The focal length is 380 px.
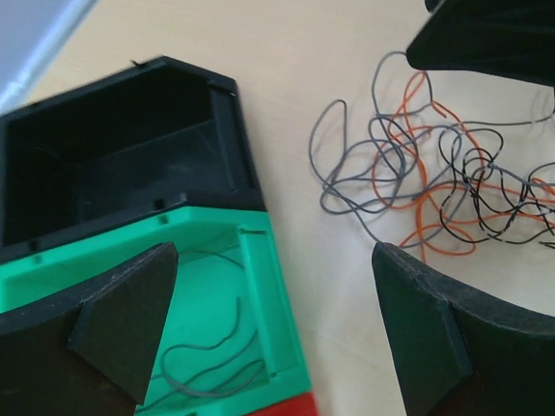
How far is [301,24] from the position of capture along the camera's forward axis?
354mm

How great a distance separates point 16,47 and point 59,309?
444 millimetres

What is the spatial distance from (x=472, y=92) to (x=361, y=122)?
0.091m

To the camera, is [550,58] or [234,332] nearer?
[550,58]

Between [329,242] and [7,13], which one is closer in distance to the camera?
[329,242]

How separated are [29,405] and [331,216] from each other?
24.0 cm

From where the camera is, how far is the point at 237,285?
28.7 cm

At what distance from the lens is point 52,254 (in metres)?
0.242

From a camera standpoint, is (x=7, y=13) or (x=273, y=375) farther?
(x=7, y=13)

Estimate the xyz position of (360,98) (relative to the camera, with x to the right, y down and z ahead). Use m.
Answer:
(0.070, -0.092, 0.316)

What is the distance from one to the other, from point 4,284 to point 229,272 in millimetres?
145

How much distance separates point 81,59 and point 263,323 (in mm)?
345

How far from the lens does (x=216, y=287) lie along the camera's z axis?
11.39 inches

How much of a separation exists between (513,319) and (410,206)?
218mm

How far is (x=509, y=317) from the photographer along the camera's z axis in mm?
73

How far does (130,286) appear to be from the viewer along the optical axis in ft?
0.358

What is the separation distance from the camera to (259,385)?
0.714 feet

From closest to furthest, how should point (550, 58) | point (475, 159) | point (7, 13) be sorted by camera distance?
point (550, 58), point (475, 159), point (7, 13)

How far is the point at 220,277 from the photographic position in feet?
0.955

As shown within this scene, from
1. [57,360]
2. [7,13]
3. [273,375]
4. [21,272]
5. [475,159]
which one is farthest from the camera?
[7,13]

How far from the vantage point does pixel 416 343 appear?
4.03 inches

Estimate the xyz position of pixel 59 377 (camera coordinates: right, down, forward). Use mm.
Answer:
(-44, 34, 76)

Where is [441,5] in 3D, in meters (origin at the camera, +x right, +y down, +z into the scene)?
(0.065, -0.080, 0.145)
